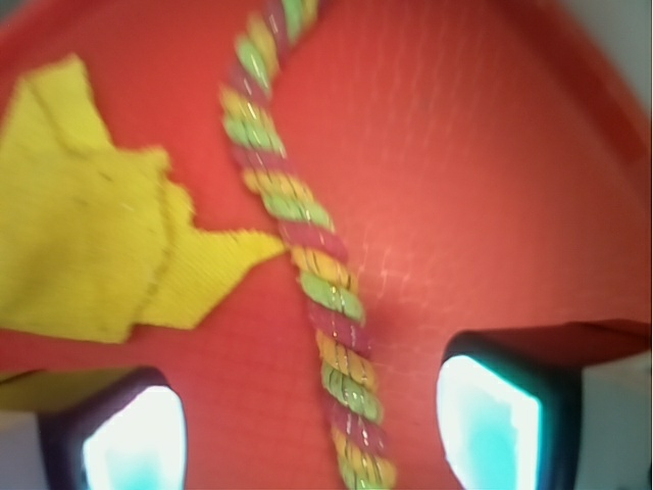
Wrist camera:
Estimate the real-world distance between point (x=341, y=340) and point (x=494, y=262). Give it in cm. 6.4 cm
Guess how far the yellow cloth at pixel (x=93, y=245) is from the lens. Give it in cm. 10.8 cm
I need to know if point (x=58, y=119) is closer than 20 cm to the camera. True or false? true
